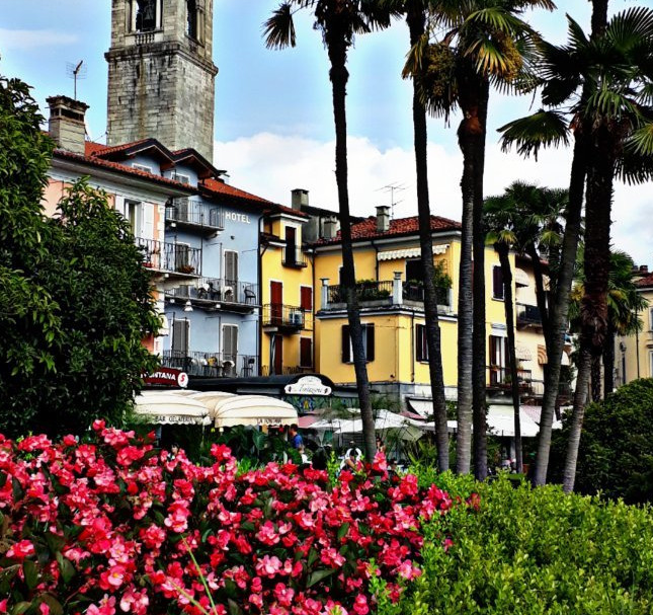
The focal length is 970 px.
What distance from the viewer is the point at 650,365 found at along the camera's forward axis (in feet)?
244

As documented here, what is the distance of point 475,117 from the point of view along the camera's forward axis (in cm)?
1776

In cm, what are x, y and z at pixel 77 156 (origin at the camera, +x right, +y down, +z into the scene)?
(-859, -521, 3348)

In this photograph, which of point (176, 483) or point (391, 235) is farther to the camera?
point (391, 235)

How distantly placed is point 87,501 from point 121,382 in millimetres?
10339

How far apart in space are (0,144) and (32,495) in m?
9.96

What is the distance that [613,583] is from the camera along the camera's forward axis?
599 cm

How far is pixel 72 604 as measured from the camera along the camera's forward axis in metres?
4.12

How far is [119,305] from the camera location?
15.5m

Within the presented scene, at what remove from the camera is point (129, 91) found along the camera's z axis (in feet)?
202

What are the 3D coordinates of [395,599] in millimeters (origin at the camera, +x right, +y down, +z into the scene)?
(387, 1634, 5457)

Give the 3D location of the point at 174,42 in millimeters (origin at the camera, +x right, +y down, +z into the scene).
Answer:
(-9555, -16693, 60748)

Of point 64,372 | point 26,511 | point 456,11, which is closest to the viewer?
point 26,511

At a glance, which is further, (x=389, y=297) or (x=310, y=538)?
(x=389, y=297)

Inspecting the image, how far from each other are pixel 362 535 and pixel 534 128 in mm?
13007

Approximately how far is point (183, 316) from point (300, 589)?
38267mm

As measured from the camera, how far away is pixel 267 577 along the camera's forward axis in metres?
5.02

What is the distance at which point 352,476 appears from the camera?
683cm

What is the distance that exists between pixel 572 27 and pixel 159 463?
13.4 metres

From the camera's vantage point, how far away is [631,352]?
248 ft

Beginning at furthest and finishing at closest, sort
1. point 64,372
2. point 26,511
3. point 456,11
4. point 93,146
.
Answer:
point 93,146 > point 456,11 > point 64,372 > point 26,511

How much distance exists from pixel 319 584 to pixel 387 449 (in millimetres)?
22739

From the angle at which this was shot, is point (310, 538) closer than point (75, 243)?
Yes
